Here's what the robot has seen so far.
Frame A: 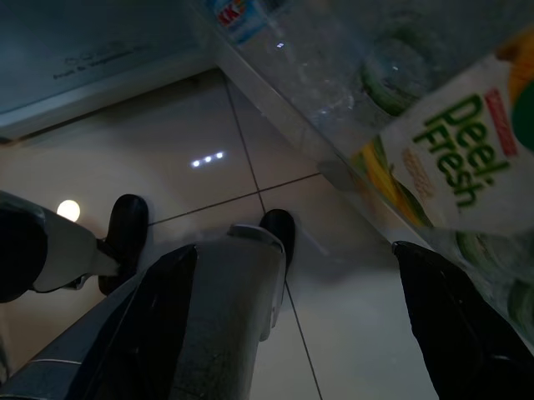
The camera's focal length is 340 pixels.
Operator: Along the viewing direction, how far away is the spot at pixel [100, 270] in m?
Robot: About 0.521 m
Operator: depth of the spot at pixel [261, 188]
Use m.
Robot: About 0.670 m
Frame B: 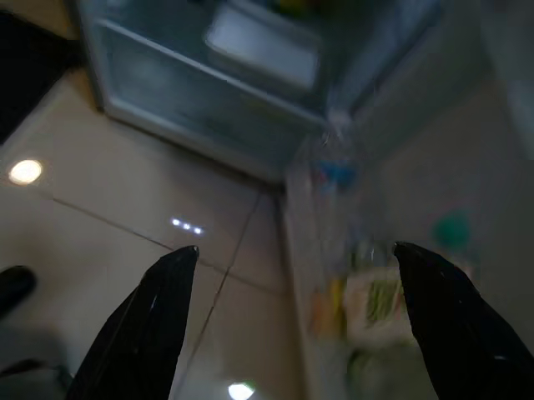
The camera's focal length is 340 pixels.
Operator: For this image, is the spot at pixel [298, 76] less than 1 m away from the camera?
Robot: Yes
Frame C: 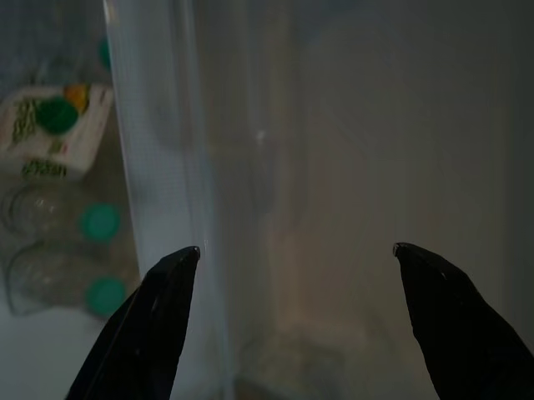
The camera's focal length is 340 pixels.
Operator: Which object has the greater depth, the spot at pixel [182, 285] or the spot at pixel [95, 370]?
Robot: The spot at pixel [182, 285]
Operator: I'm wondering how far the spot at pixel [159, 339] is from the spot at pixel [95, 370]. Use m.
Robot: About 0.014 m
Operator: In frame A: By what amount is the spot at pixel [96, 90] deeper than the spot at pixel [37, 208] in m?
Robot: About 0.274 m
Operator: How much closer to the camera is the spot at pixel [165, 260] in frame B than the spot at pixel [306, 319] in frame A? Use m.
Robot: 0.549 m
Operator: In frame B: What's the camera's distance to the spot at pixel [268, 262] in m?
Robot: About 0.826 m
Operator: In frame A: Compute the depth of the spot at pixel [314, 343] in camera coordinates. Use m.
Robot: About 0.638 m
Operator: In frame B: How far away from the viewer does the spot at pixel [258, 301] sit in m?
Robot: About 0.782 m
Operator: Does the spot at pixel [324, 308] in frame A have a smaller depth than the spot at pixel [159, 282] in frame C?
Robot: No
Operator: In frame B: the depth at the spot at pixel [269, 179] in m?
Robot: About 0.892 m
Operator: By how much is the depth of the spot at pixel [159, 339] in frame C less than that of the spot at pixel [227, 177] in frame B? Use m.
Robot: 0.816 m
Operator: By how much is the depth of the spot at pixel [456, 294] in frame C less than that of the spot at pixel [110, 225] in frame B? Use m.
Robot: 0.690 m
